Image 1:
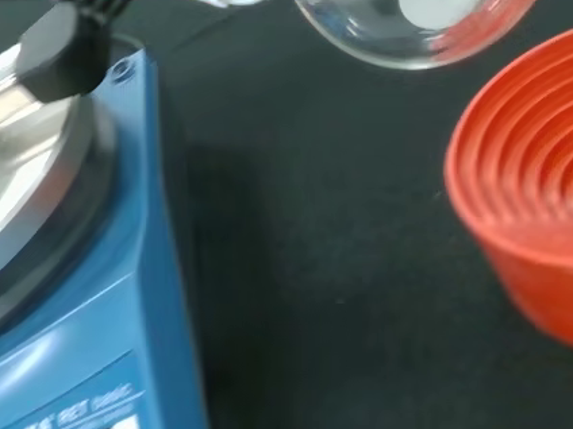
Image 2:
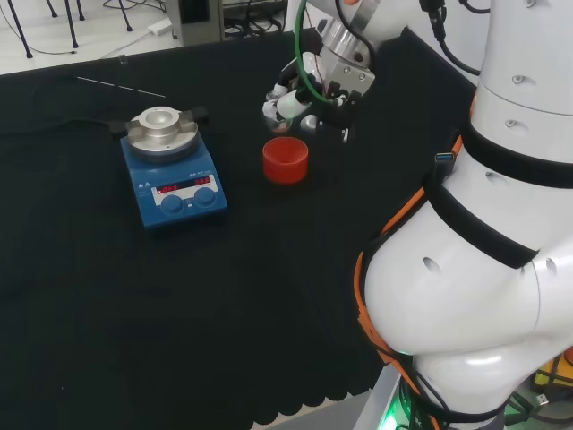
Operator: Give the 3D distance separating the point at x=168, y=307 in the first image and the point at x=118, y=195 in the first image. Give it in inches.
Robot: ~2.3 inches
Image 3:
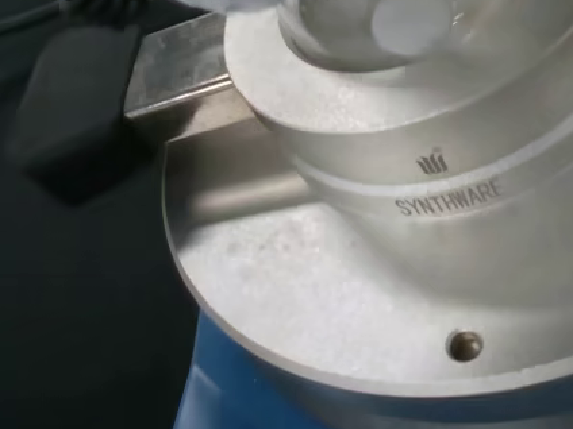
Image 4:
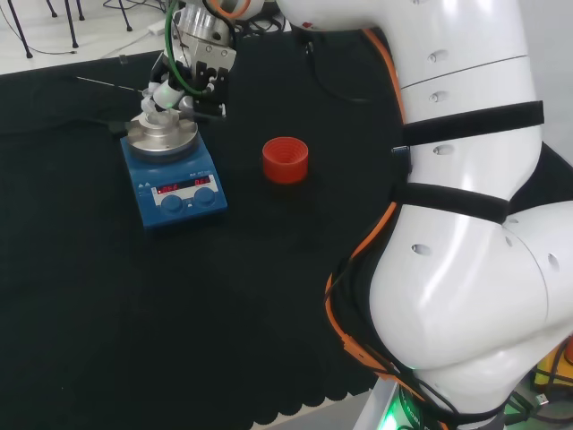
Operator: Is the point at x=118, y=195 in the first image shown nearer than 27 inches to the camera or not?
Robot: yes
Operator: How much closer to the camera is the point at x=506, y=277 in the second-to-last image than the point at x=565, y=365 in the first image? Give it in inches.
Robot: 4.6 inches
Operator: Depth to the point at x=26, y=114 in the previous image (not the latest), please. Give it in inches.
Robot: ~7.4 inches
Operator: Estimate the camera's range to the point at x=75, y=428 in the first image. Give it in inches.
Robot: ~10.4 inches
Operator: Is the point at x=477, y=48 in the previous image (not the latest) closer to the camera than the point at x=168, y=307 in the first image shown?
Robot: yes
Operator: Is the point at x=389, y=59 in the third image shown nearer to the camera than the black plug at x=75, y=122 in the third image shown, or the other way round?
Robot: the point at x=389, y=59 in the third image shown
